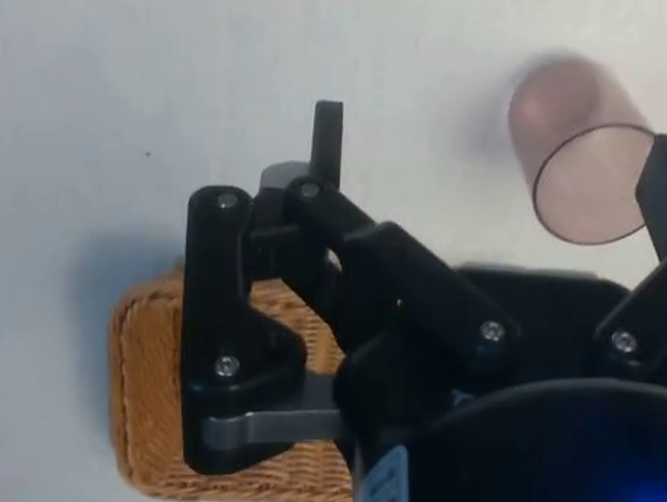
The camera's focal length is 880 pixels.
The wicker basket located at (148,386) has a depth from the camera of 57.4 cm.
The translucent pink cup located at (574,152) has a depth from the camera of 42.6 cm.
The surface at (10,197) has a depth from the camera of 53.8 cm.
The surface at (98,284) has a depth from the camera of 57.5 cm.
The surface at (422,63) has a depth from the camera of 49.1 cm.
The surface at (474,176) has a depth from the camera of 53.3 cm.
